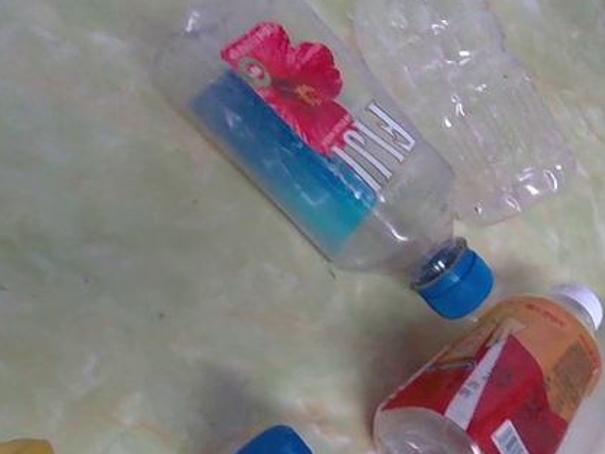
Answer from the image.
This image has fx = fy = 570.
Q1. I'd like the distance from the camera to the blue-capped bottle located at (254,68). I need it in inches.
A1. Looks like 7.8 inches.

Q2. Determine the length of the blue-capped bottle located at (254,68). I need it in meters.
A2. It's about 0.160 meters long.

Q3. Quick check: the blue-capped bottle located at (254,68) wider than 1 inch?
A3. yes

